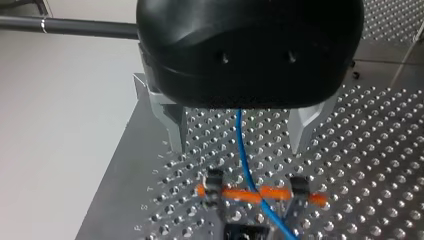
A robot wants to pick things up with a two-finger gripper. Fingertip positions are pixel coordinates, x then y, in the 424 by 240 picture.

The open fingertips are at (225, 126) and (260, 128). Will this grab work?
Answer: No

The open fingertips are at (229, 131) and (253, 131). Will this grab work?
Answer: No

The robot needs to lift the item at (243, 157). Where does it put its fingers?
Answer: [[229, 160], [255, 159]]

